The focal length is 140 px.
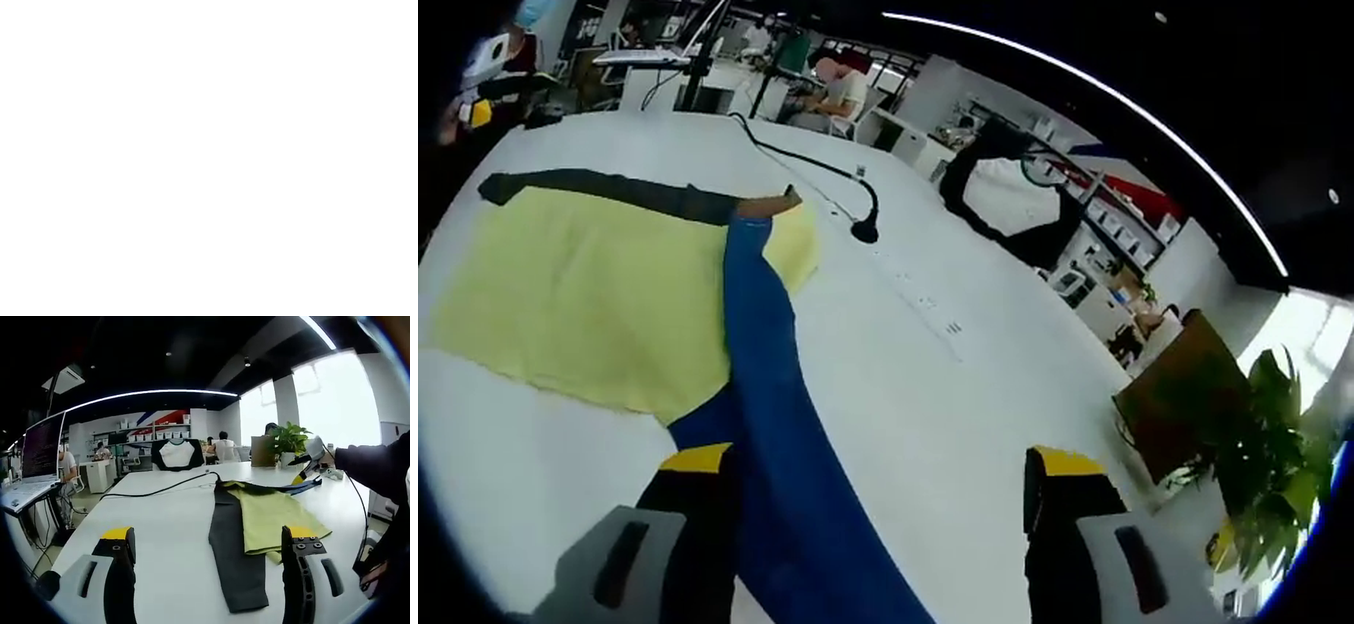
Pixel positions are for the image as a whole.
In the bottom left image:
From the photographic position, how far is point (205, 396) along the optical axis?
14.646 ft

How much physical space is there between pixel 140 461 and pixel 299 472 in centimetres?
486.5

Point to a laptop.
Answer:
[39,454]

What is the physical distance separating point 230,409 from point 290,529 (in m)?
5.310

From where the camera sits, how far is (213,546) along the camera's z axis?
0.712 ft

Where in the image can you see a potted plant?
(291, 438)

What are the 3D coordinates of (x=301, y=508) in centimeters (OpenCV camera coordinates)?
(26.9, 11.6, 31.1)

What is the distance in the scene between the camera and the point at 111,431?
4165 mm

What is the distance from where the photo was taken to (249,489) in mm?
486

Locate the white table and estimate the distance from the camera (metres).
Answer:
[160,528], 0.280 metres

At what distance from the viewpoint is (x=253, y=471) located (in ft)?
2.887

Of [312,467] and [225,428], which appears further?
[225,428]

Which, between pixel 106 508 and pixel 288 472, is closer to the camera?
pixel 106 508

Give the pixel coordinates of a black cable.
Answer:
[163, 490]

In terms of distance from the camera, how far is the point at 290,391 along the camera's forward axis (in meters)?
2.190

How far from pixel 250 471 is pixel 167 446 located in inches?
29.75

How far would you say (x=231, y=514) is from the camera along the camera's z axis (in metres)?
0.331

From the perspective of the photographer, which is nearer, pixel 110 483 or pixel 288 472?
pixel 288 472

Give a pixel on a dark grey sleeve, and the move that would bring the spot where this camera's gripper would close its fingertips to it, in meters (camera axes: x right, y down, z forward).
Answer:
(237,559), offset (0.048, 0.097, 0.054)

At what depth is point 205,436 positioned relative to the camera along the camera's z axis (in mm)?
5253

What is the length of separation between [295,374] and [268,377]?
0.861 metres

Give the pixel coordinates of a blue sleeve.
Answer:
(301, 485)

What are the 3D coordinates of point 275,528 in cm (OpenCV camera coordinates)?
(14.3, 12.8, 24.5)
